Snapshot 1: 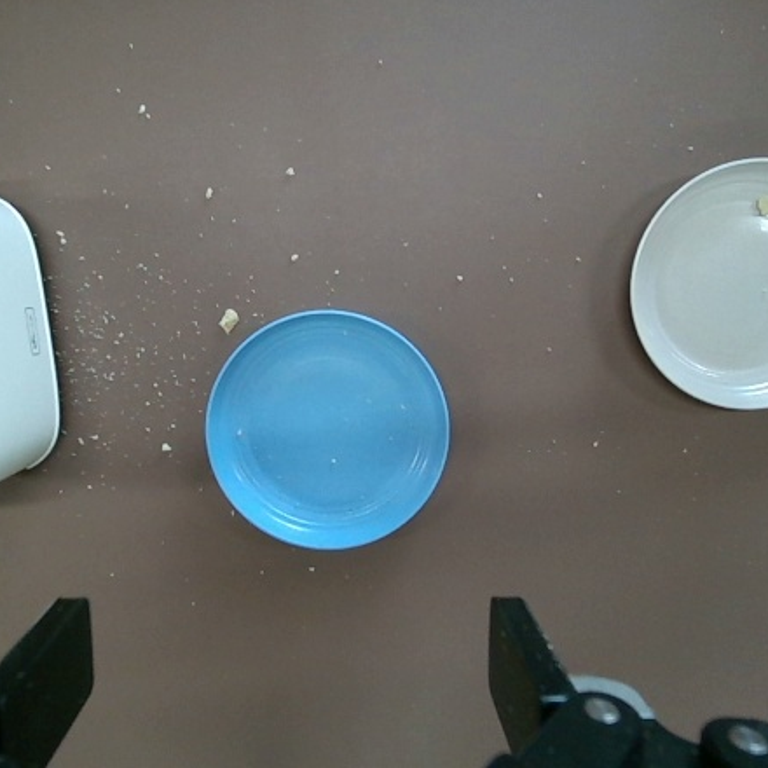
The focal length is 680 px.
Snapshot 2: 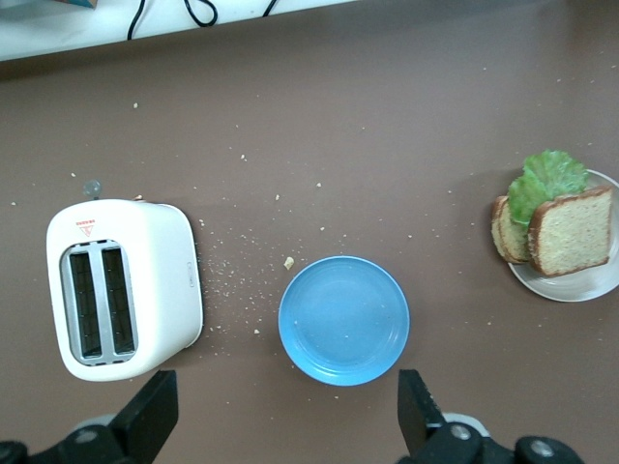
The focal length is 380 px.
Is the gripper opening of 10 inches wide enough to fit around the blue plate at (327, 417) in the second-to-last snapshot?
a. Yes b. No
a
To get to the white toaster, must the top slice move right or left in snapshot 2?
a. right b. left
b
